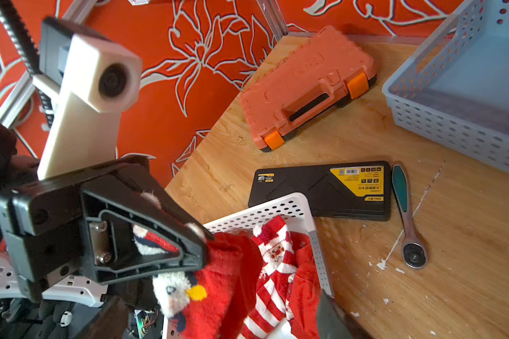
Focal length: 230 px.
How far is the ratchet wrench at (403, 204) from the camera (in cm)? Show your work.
Actual size: about 14.7 cm
Edges: (395, 164), (418, 268)
Size in pixels = sqrt((418 - 395)^2 + (268 - 164)^2) = 107 px
Depth = focal length * actual size / size in pixels = 230 * 14.7 / 107 = 31.6 cm
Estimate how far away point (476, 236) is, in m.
0.288
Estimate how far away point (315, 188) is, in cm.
42.0
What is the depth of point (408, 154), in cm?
37.3
